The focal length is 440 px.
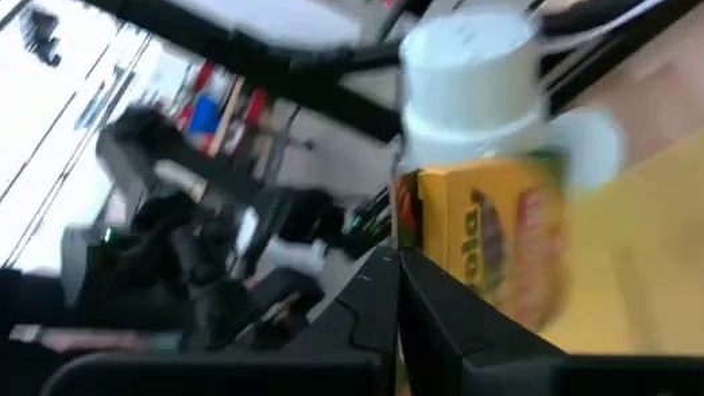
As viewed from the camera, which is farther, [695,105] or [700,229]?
[695,105]

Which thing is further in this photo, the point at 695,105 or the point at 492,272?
the point at 695,105

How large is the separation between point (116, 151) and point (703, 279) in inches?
23.44

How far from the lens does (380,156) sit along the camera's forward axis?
2.826 metres

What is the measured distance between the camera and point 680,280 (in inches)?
10.19

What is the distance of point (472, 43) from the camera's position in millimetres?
283

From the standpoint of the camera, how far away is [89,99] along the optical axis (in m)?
4.010

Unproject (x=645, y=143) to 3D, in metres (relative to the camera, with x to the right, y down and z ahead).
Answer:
(0.214, -0.040, 0.313)

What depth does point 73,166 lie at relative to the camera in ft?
12.786

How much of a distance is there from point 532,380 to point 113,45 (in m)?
4.905

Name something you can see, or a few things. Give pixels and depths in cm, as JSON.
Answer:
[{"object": "white mug", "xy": [476, 73], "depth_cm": 27.6}, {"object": "packet", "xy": [490, 248], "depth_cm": 14.1}]

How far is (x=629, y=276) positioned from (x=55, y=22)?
16.161 ft

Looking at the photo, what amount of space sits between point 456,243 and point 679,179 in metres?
0.191

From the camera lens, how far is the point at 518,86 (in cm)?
28.6

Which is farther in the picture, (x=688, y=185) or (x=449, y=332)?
(x=688, y=185)

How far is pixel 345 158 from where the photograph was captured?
3.401m

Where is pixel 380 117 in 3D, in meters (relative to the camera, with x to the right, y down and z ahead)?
(0.030, -0.083, 0.450)

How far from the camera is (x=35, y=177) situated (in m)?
3.767
